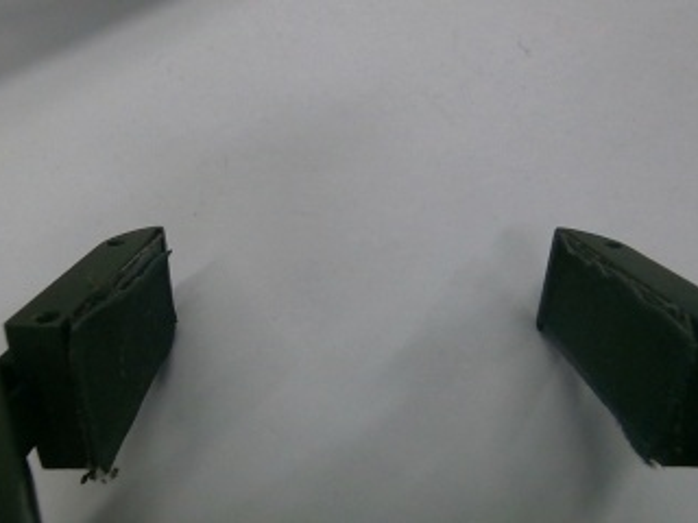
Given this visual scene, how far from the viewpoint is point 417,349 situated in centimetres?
10.3

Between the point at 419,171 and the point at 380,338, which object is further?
the point at 419,171

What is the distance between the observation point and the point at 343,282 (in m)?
0.108

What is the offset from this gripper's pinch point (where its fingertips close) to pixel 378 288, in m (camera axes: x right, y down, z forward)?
(0.007, 0.011, 0.000)

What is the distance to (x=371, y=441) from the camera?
0.094 m

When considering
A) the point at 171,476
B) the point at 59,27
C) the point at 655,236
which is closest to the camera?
the point at 171,476

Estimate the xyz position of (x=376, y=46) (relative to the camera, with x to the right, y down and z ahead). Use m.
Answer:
(0.008, -0.065, 0.143)

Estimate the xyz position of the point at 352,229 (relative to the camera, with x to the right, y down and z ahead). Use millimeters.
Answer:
(1, -8, 114)

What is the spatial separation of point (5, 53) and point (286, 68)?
0.083 metres

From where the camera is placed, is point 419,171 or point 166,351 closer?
point 166,351

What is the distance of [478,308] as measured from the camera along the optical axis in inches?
4.24

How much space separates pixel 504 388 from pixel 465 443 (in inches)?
0.56

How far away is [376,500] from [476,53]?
12.5 cm

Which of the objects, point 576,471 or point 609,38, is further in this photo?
point 609,38

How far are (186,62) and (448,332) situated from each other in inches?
4.17

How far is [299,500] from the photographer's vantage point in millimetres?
88

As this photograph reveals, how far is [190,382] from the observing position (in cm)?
9.6

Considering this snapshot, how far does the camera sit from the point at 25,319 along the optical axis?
0.059 meters

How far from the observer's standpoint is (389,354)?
0.102m

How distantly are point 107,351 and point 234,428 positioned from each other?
0.113 feet

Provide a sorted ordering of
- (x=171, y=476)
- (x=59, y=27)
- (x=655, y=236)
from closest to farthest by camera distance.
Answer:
(x=171, y=476), (x=655, y=236), (x=59, y=27)

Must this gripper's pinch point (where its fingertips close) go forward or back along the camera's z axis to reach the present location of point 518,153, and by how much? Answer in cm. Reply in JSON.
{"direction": "forward", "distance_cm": 2.0}

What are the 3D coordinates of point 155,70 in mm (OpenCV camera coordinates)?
(-56, -55, 134)

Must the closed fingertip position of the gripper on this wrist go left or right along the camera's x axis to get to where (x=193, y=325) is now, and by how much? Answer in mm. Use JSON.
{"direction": "left", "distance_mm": 34}

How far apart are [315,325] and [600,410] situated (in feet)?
0.202

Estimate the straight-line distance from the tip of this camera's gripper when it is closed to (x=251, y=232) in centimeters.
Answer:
2.4

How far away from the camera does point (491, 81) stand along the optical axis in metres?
0.139
